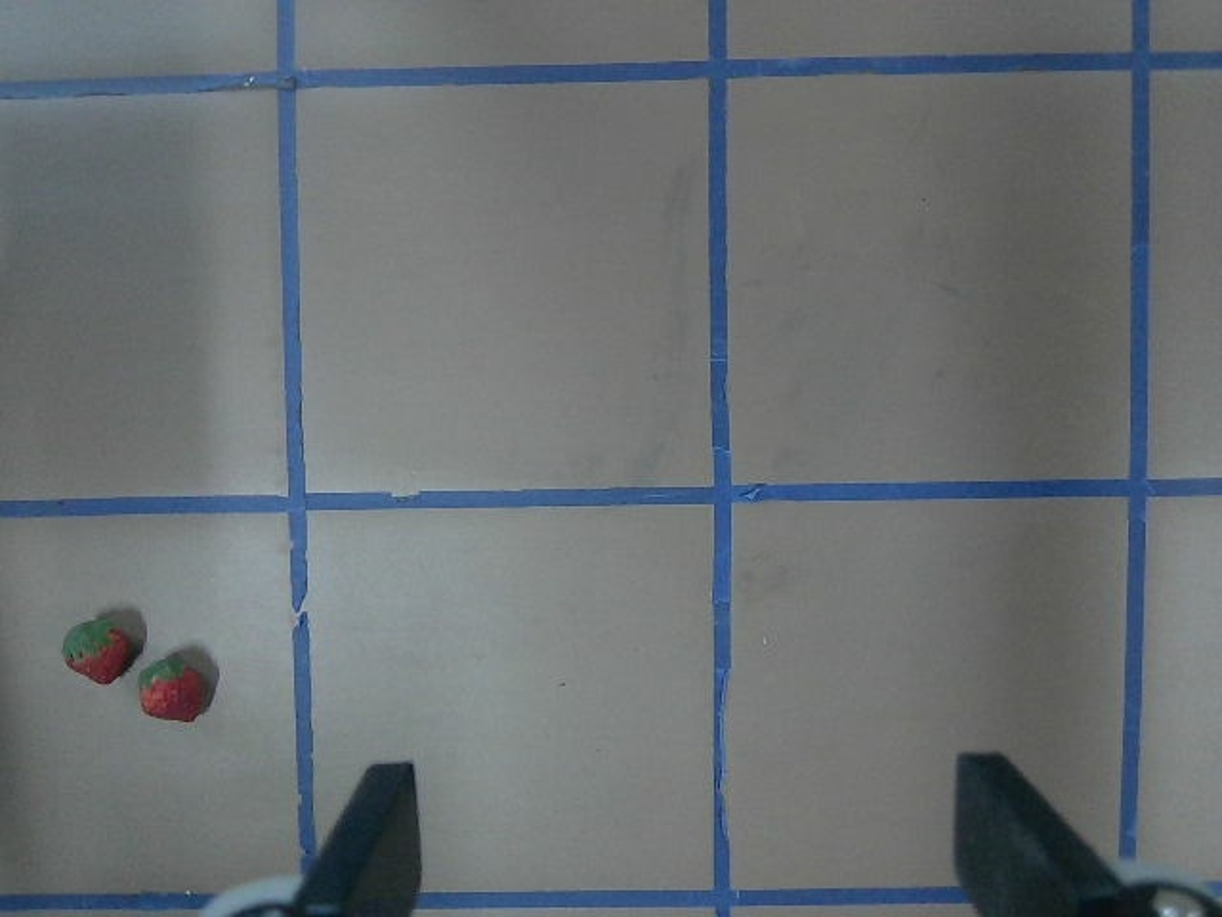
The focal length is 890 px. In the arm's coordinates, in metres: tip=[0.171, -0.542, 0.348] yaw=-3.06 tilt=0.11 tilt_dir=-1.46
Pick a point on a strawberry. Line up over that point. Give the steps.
Strawberry: at (100, 650)
Going straight down, the gripper lands at: (644, 568)
Gap right in the image ≈ -0.299 m
Gap up in the image ≈ -0.037 m
Image right, in the arm's axes = (cos(yaw), sin(yaw)) = (cos(-3.06), sin(-3.06)) = (-0.997, -0.082)
Image up, in the arm's axes = (-sin(yaw), cos(yaw)) = (0.082, -0.997)
Move = gap right * image right + gap up * image up = -0.299 * (-0.997, -0.082) + (-0.037) * (0.082, -0.997) = (0.295, 0.061) m
Target = tip + move = (0.171, -0.542) + (0.295, 0.061) = (0.466, -0.481) m
Distance to move = sqrt(0.295^2 + 0.061^2) = 0.301 m
Lined up to begin with (within 0.02 m)? 0.301 >= 0.02, so no
